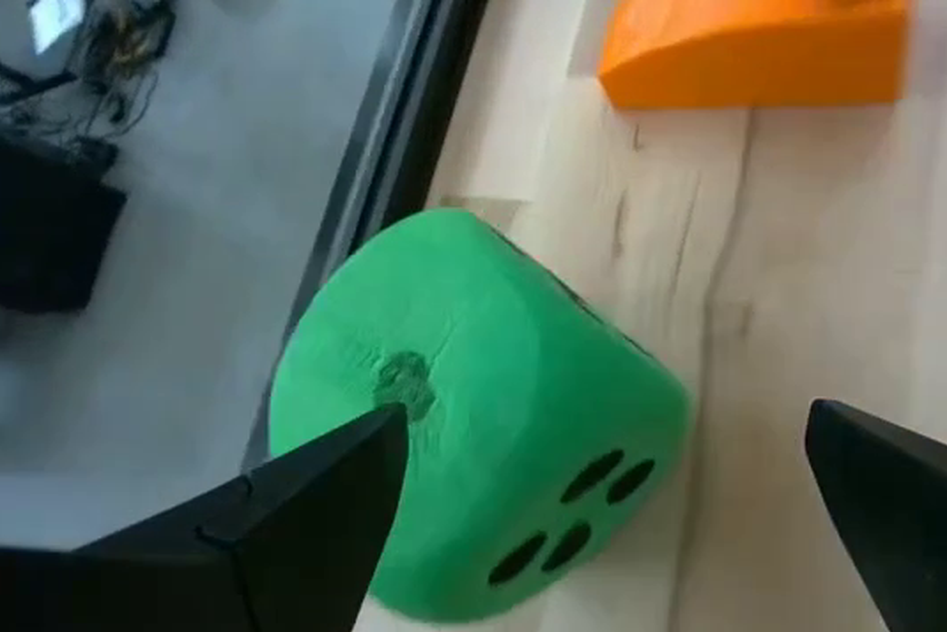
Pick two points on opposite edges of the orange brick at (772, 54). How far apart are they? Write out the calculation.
Physical size ≈ 8.8 cm
Edges: (600, 54), (905, 54)
Apparent size = 905 − 600 = 305 px
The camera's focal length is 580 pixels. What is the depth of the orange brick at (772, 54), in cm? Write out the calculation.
Depth = focal length × physical size ÷ apparent size = 580 × 8.8 ÷ 305 = 16.7 cm
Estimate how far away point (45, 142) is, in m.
1.988
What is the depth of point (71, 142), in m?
2.057
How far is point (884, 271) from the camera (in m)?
0.153
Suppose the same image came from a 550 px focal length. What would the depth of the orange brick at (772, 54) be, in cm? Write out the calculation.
Depth = focal length × physical size ÷ apparent size = 550 × 8.8 ÷ 305 = 15.9 cm
